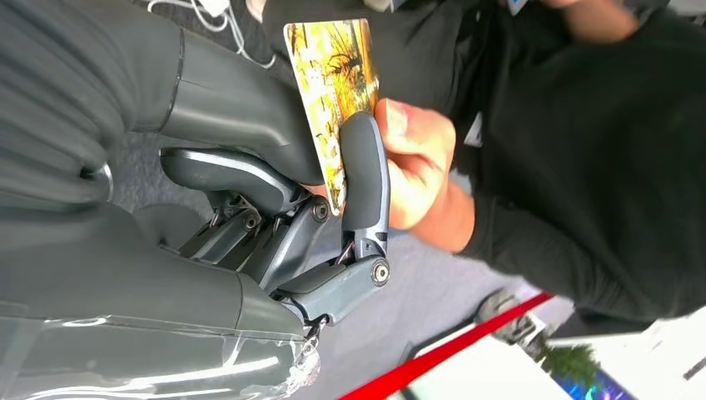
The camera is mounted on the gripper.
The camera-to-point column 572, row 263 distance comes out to 43.8 cm.
